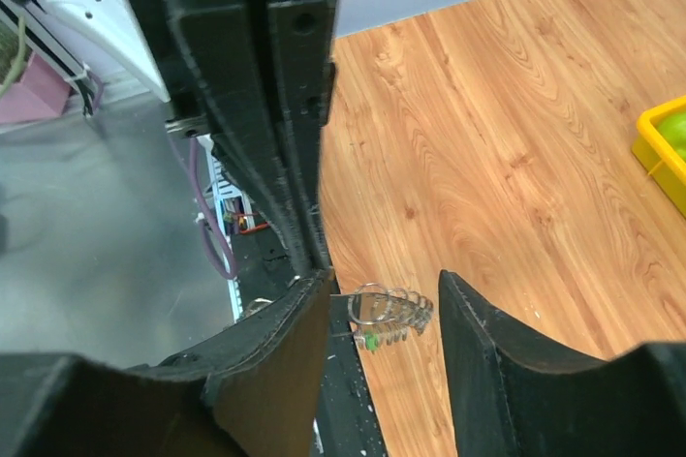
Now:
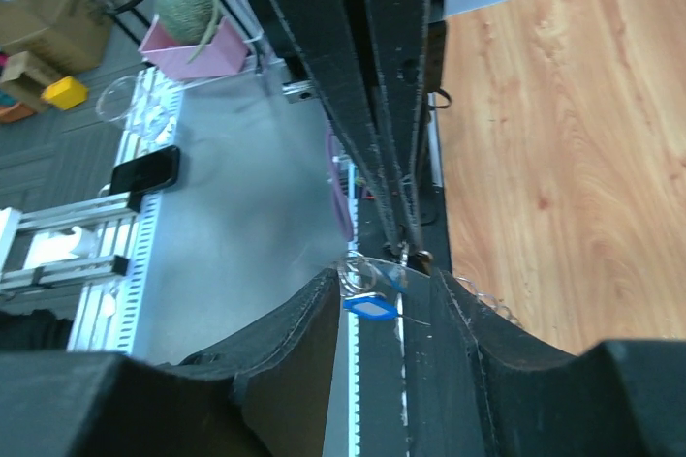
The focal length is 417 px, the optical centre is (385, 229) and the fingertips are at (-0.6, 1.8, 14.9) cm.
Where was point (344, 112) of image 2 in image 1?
[250, 147]
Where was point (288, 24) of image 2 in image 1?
[194, 60]
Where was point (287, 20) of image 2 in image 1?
[194, 56]
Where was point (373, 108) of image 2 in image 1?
[279, 143]
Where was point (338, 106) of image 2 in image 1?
[245, 140]
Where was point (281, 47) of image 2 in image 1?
[175, 84]
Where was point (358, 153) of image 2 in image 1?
[266, 187]
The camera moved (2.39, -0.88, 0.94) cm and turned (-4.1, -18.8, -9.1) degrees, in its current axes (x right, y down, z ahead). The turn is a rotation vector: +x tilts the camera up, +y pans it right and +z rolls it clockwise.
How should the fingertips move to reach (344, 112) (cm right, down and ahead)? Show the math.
Same point in image 1: (250, 147)
Lens distortion: small
Corrected for the turn = (250, 147) rotated by (4.1, 18.8, 9.1) degrees = (406, 111)
Parallax in x = 406 - 344 = 62 px
Pixels from centre = 406 - 385 = 21 px
Depth = (focal length · move right - pixels from centre · move ahead) / parallax = (417 · 2.39 - 21 · 0.94) / 62 = (996.63 - 19.74) / 62 = 976.89 / 62 = 15.8 cm
Right of the camera = (x - centre x) · depth / focal length = (344 - 385) · 15.8 / 417 = -1.6 cm
Down from the camera = (y - centre y) · depth / focal length = (112 - 229) · 15.8 / 417 = -4.4 cm
Offset = (right, down, depth) - fingertips = (-1.6, -4.4, 15.8) - (-0.6, 1.8, 14.9) = (-1.0, -6.2, 0.9) cm
Between the fingers? no
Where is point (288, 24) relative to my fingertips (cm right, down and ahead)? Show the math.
Same point in image 1: (194, 60)
Lens distortion: small
Corrected for the turn = (194, 60) rotated by (4.1, 18.8, 9.1) degrees = (368, 23)
Parallax in x = 368 - 288 = 80 px
Pixels from centre = 368 - 385 = -17 px
Depth = (focal length · move right - pixels from centre · move ahead) / parallax = (417 · 2.39 - (-17) · 0.94) / 80 = (996.63 - (-15.98)) / 80 = 1012.61 / 80 = 12.7 cm
Right of the camera = (x - centre x) · depth / focal length = (288 - 385) · 12.7 / 417 = -3.0 cm
Down from the camera = (y - centre y) · depth / focal length = (24 - 229) · 12.7 / 417 = -6.2 cm
Offset = (right, down, depth) - fingertips = (-3.0, -6.2, 12.7) - (-0.6, 1.8, 14.9) = (-2.4, -8.0, -2.2) cm
Between the fingers? no
